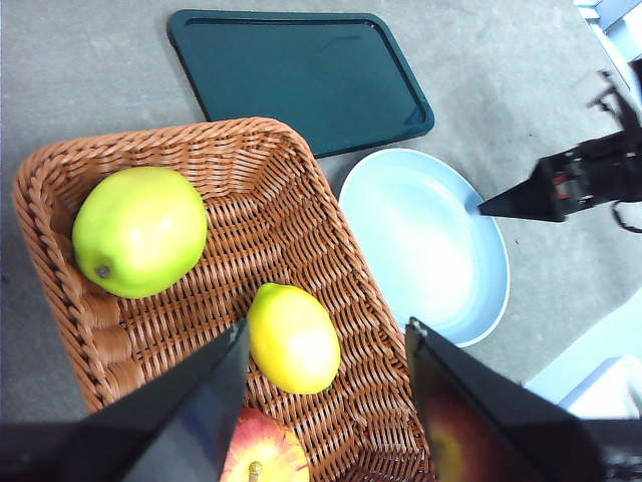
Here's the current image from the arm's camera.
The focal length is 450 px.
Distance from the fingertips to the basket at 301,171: 9 in.
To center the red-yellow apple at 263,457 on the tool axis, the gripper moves 1 in left and 5 in down.
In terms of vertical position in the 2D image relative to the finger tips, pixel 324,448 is further down.
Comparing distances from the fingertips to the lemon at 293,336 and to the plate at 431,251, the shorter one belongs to the lemon.
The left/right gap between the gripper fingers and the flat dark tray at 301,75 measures 1 in left.
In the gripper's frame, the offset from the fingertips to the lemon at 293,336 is 1 in left, 3 in down and 5 in forward.
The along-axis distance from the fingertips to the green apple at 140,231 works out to 5 in.
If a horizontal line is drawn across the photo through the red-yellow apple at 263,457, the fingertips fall above it.
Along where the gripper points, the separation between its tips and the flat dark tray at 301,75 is 15 in.
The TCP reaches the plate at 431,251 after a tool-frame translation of 4 in right, 4 in down and 13 in forward.
